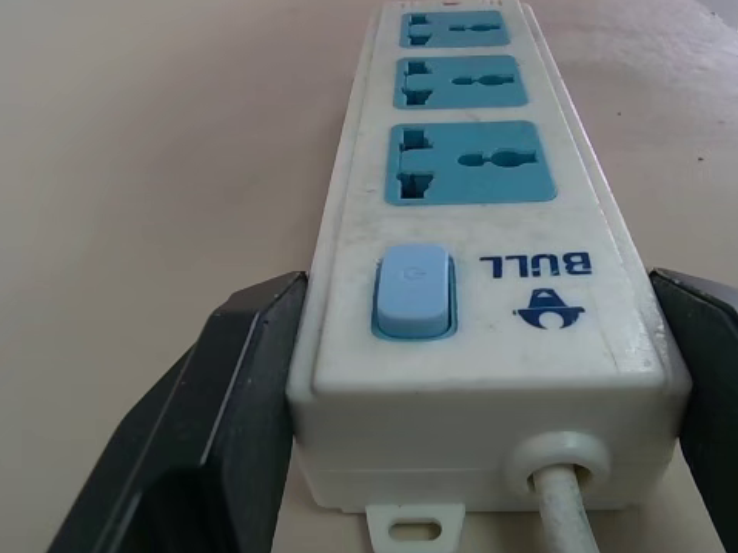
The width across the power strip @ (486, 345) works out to 0.059 m.
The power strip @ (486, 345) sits 0.087 m from the camera.
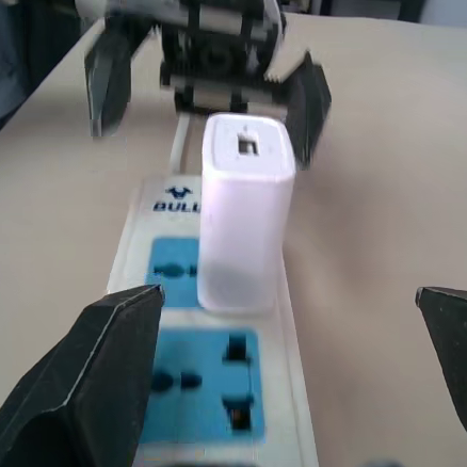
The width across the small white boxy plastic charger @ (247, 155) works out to 0.023 m.
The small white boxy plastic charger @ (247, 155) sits 0.111 m from the camera.
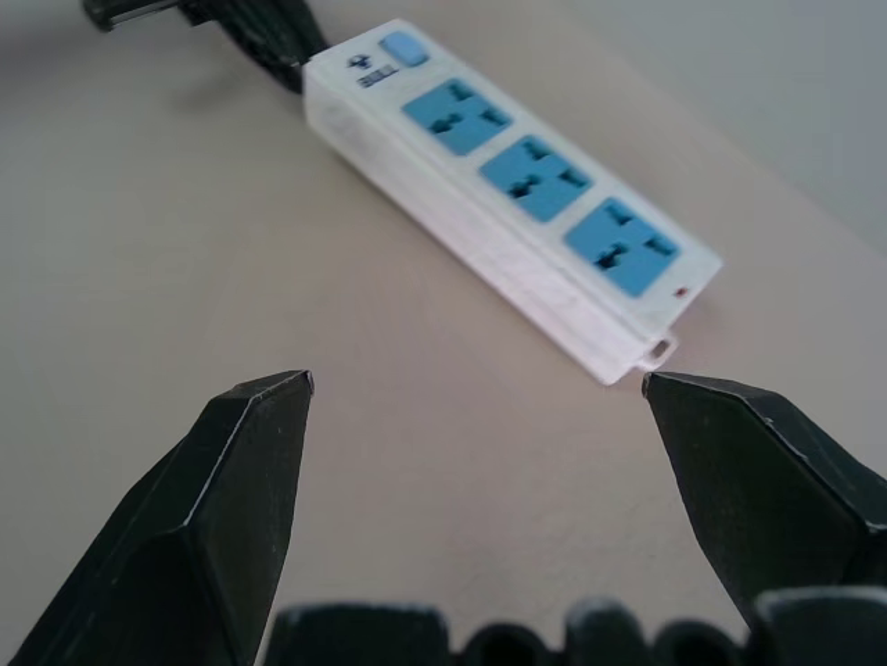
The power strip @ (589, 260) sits 0.213 m from the camera.
